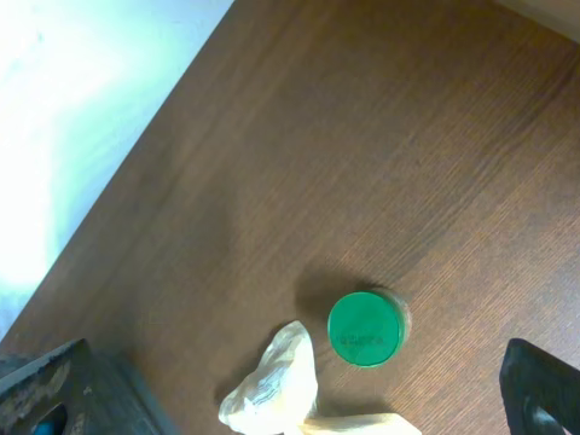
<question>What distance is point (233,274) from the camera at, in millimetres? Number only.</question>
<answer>500</answer>
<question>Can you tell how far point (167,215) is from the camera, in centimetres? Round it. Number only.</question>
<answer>56</answer>
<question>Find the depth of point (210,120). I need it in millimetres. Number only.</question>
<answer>546</answer>
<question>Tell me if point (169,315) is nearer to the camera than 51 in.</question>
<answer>yes</answer>
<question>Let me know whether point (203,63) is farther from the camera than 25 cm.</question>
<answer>yes</answer>
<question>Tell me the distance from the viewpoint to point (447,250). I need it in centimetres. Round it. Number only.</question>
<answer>40</answer>
